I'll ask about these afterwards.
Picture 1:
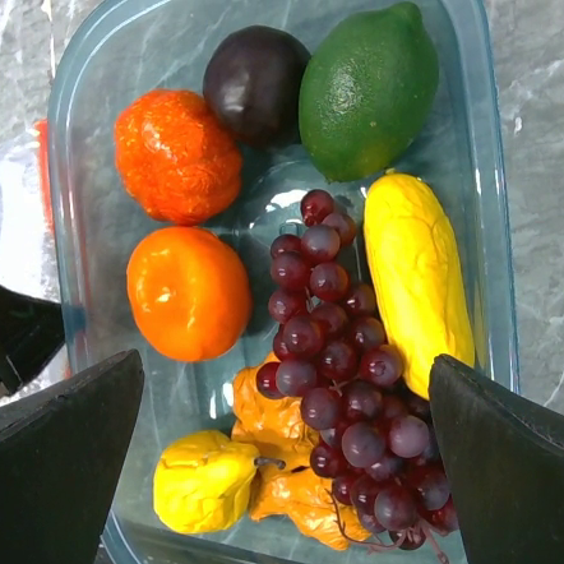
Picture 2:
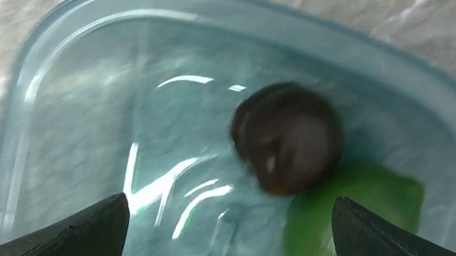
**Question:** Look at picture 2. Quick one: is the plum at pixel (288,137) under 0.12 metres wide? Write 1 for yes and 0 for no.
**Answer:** 1

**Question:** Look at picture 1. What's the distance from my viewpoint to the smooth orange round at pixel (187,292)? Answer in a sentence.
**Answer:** By my estimate, the smooth orange round at pixel (187,292) is 0.29 metres from the camera.

